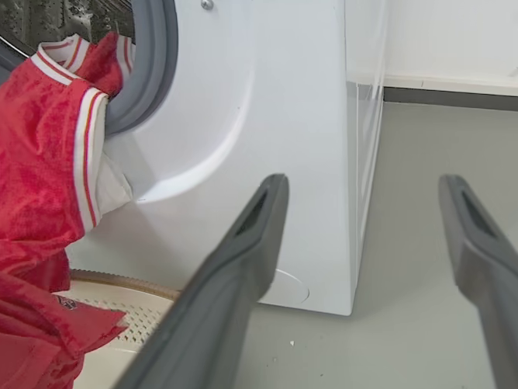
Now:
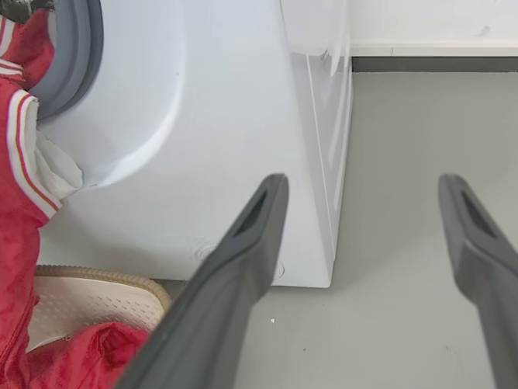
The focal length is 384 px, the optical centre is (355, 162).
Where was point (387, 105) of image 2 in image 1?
[415, 137]
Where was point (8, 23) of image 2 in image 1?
[83, 43]
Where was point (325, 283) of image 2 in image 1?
[346, 310]
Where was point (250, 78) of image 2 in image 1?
[308, 119]
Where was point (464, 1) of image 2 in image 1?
[498, 42]
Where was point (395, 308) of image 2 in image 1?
[414, 342]
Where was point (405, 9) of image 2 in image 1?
[440, 46]
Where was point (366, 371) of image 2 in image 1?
out of view
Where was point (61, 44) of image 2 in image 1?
[136, 73]
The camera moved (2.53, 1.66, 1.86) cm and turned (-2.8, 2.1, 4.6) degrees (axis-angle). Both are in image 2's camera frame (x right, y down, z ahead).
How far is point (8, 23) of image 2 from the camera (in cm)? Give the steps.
Match in image 1: (83, 43)
Lens distortion: too large to triangulate
Depth by eye ~ 37.4 cm
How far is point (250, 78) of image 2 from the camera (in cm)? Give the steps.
Match in image 1: (308, 119)
Lens distortion: small
Without the rotation = (308, 119) rotated by (2.8, -2.1, -4.6) degrees = (289, 104)
Parallax in x = 289 - 250 = 39 px
Pixels from centre = 289 - 355 = -66 px
Depth = (focal length * move right - pixels from centre * move ahead) / parallax = (384 * 2.53 - (-66) * 1.86) / 39 = (971.52 - (-122.76)) / 39 = 1094.28 / 39 = 28.1 cm
